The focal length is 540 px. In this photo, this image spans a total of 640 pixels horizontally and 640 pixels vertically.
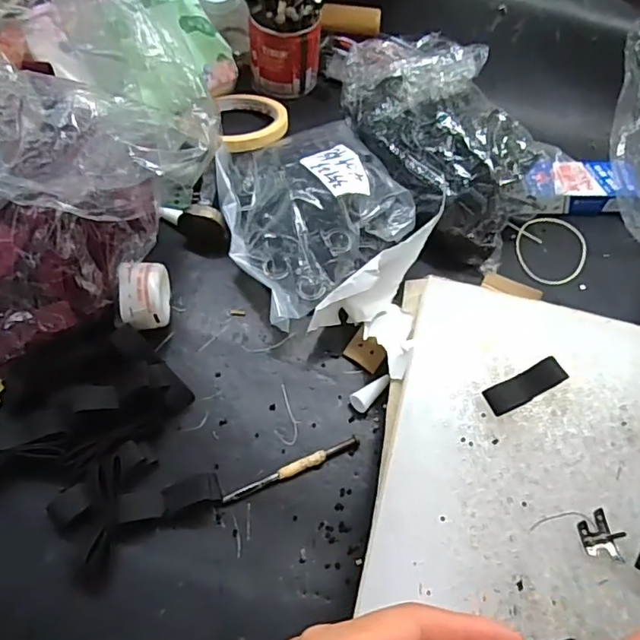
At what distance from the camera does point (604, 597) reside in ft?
0.941

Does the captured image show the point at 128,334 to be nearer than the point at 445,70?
Yes

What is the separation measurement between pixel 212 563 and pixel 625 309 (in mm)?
354

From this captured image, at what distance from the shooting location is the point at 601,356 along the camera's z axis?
360 millimetres

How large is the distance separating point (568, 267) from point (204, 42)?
357mm

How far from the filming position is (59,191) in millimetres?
281

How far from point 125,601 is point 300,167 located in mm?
317

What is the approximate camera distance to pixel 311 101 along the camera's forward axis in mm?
533

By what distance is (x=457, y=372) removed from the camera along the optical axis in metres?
0.344

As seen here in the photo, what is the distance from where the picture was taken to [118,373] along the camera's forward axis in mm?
347

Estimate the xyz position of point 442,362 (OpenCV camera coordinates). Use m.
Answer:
(0.078, 0.027, 0.346)

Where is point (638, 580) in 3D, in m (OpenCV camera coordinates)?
(0.171, 0.140, 0.292)

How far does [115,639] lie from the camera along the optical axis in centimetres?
29.5

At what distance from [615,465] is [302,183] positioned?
28.1cm

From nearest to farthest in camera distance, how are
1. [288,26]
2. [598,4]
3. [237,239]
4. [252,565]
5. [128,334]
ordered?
1. [252,565]
2. [128,334]
3. [237,239]
4. [288,26]
5. [598,4]

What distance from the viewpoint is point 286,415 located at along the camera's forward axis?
0.372 m

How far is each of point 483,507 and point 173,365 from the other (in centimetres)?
22.1

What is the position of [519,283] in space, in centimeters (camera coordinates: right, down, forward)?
(16.0, -3.0, 43.7)

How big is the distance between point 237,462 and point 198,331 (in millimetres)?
102

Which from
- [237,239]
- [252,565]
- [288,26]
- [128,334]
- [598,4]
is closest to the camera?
[252,565]

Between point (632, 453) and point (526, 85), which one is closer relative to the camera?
point (632, 453)

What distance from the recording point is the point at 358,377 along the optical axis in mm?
389

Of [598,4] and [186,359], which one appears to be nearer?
[186,359]
